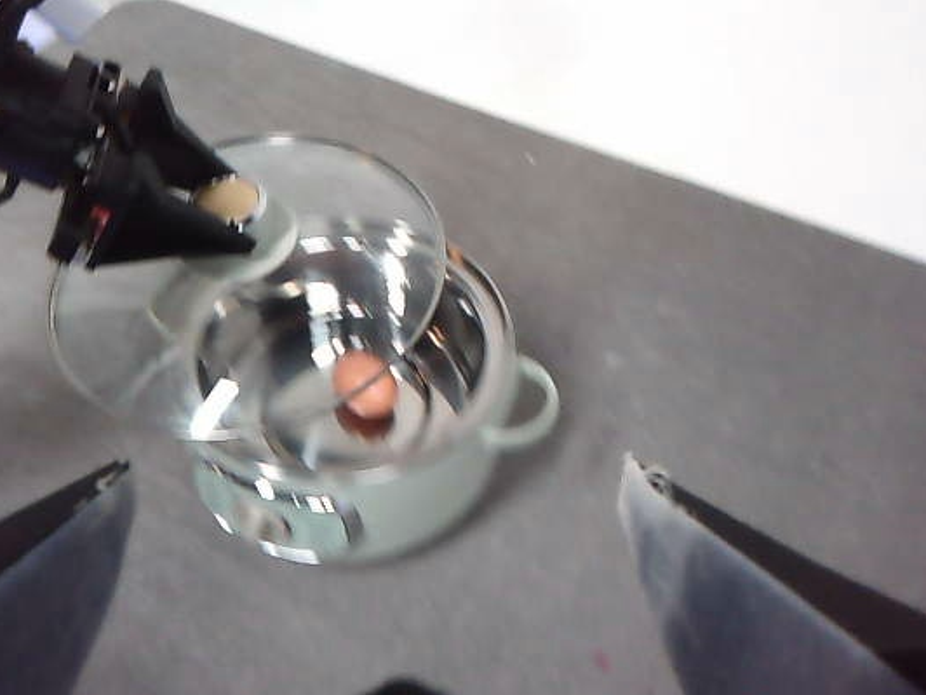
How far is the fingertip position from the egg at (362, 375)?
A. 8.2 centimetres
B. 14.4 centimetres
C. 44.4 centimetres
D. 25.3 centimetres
C.

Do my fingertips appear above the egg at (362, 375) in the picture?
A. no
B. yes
A.

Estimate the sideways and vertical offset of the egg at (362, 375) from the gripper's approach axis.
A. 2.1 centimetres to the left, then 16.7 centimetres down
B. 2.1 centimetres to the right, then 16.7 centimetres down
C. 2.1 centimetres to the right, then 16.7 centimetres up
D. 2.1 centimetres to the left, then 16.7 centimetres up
A.

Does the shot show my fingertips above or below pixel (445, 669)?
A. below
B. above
B.

